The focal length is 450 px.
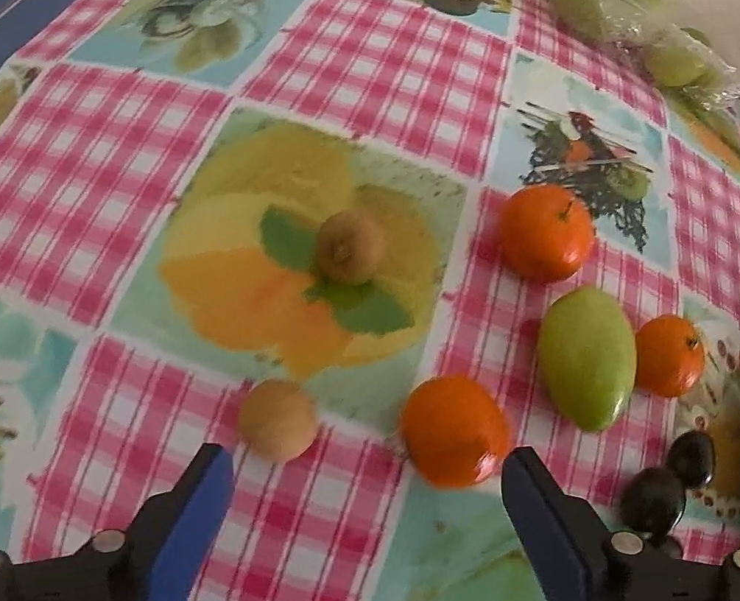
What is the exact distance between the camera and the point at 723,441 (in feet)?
0.573

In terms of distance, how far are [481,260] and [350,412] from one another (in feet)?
0.270

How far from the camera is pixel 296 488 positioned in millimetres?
138

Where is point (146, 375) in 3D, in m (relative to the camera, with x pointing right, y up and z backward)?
(-0.078, -0.025, -0.142)

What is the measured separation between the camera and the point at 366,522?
0.138 meters

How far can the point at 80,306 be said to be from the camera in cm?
14.6

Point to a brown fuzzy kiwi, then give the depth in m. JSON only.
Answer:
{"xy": [279, 420], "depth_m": 0.128}

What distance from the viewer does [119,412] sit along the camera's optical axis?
136 mm

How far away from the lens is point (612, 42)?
0.842ft

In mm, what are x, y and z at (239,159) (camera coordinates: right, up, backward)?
(-55, 60, -179)

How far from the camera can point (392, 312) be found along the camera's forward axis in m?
0.167

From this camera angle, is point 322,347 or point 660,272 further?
point 660,272

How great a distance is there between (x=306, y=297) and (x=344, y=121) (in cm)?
8.8

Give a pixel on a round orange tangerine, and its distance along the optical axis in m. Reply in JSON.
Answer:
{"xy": [454, 431], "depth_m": 0.125}

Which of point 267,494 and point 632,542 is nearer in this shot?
point 632,542

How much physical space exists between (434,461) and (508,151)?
0.154 m

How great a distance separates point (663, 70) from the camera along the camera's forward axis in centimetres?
25.6

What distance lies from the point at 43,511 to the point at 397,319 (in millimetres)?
150
